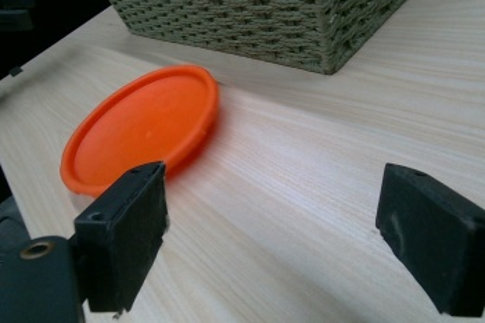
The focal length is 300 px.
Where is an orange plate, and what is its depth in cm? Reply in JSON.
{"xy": [146, 126], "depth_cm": 27.5}
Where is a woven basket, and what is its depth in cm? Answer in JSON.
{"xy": [298, 28], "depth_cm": 22.9}
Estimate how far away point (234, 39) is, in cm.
29.5
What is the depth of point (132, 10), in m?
0.42
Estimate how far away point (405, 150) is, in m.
0.17
